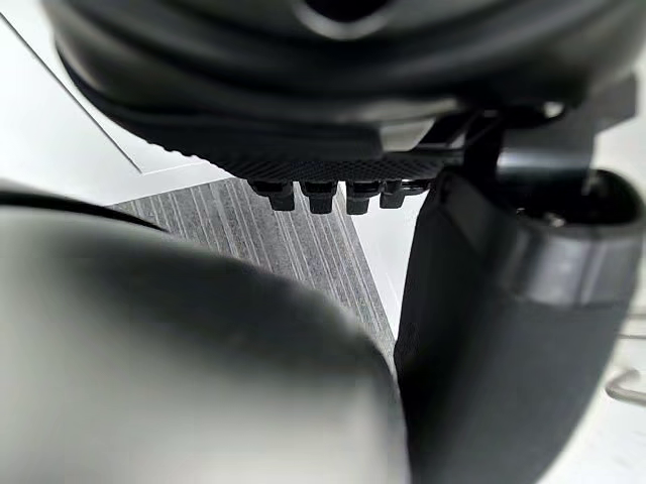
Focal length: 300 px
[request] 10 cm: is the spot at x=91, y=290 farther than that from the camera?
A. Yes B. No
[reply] B
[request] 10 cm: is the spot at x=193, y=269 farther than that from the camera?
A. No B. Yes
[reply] A
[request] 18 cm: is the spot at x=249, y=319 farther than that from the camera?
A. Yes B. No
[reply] B
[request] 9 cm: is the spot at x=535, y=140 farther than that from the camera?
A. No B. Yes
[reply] A
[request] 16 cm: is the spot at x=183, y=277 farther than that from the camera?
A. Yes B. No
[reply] B
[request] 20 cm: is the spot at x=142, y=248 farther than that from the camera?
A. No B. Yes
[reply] A
